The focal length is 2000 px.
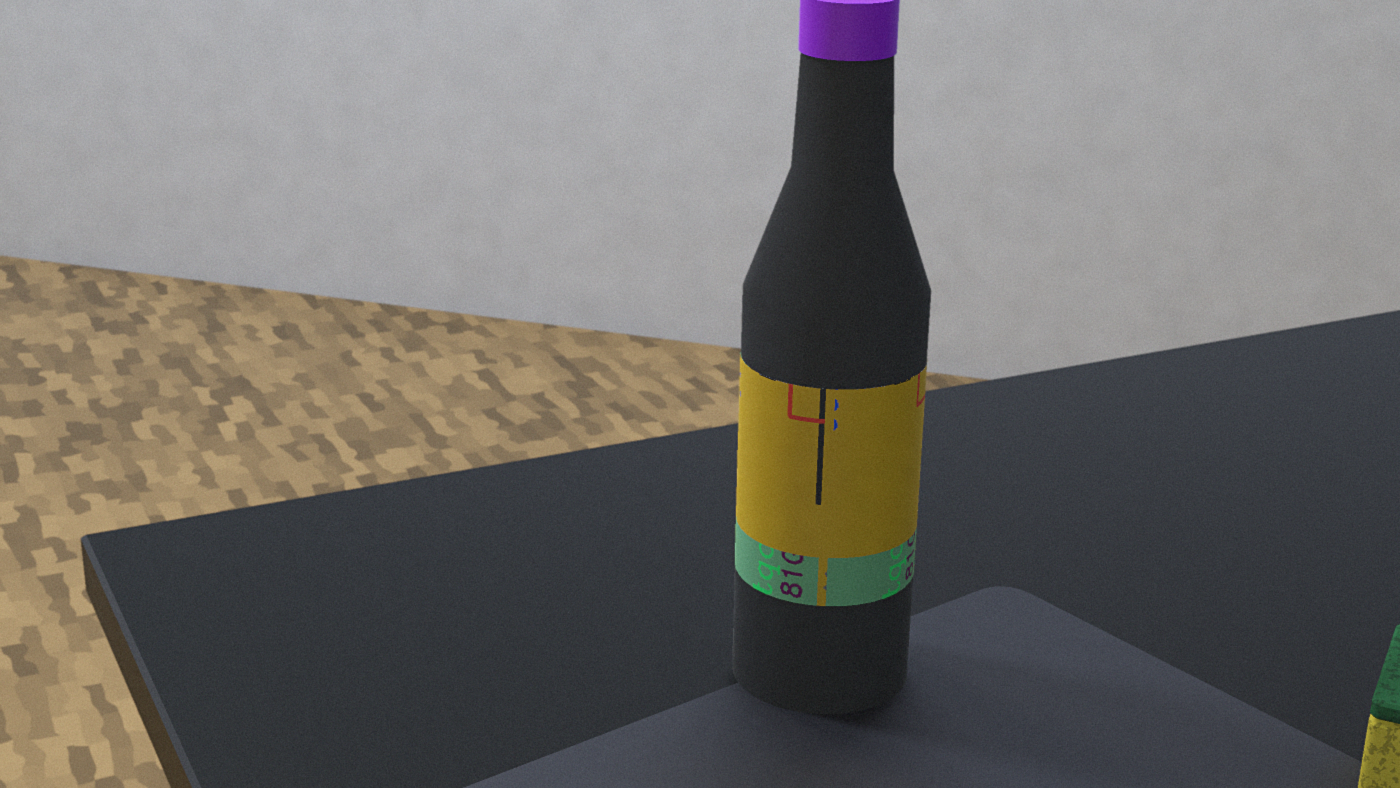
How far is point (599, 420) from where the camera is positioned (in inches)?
121.87

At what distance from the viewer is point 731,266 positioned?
3.357 m

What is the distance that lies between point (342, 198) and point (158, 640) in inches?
114.13

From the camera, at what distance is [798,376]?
619mm

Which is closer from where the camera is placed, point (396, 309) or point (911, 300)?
point (911, 300)

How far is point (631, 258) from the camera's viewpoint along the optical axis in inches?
134.15

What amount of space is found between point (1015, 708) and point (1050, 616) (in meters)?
0.069

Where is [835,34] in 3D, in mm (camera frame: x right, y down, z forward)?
(40, -106, 593)

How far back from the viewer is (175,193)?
3.638 metres

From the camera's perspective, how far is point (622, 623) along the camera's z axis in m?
0.722

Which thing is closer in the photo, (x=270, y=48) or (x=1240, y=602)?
(x=1240, y=602)

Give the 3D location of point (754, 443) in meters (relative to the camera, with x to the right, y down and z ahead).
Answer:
(0.017, 0.016, 0.639)

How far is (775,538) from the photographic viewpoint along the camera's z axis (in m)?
0.643

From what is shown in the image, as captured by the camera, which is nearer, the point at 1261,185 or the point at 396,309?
the point at 1261,185

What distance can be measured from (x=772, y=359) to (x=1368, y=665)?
0.250 m

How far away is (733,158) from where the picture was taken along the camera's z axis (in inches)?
129.46

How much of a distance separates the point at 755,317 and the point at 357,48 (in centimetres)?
292.0
